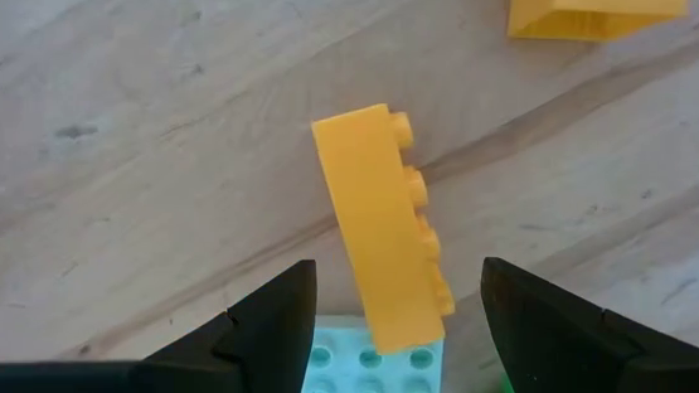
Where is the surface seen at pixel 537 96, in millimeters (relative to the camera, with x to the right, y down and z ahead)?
(60, -32, 128)

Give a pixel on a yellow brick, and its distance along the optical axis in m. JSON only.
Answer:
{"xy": [382, 227], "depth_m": 0.106}

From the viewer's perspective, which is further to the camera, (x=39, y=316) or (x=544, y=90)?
(x=39, y=316)

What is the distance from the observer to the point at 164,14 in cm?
13.0

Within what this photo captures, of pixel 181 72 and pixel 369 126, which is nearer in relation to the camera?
pixel 369 126

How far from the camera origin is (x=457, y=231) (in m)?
0.137

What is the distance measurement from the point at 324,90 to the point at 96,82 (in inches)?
2.97

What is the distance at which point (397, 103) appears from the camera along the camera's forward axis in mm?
131

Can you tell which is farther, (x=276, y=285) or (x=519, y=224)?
(x=519, y=224)

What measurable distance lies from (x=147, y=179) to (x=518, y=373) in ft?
0.414

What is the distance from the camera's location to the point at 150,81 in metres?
0.134

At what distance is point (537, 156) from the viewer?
0.430 feet

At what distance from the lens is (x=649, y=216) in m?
0.132

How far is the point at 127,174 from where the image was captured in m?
0.140

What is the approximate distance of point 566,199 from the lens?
0.133m

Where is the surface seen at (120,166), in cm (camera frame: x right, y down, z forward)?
(-7.8, -1.0, 14.0)

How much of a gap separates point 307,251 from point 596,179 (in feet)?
0.325

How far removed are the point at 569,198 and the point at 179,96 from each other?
13.3 cm
